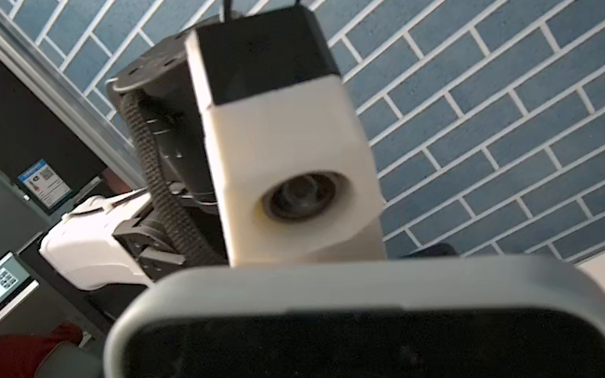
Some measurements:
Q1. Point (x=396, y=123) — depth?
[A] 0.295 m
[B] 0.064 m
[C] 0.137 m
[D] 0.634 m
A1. D

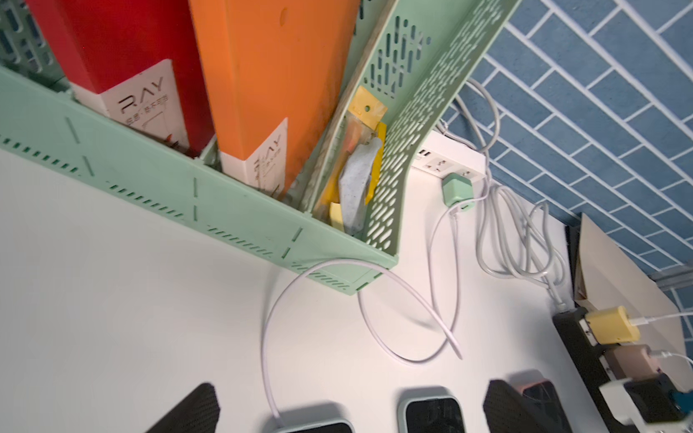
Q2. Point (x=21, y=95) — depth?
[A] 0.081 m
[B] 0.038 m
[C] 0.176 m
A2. C

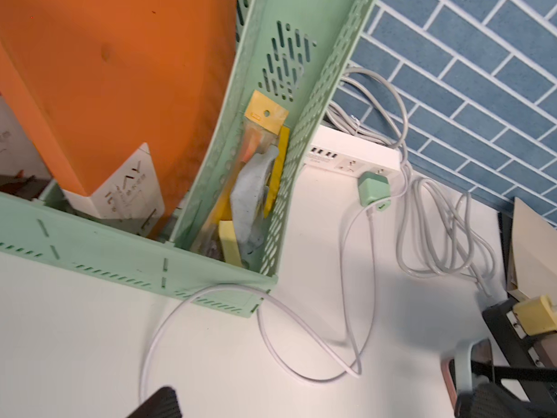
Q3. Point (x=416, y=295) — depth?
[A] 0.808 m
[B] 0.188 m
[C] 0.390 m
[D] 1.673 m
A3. C

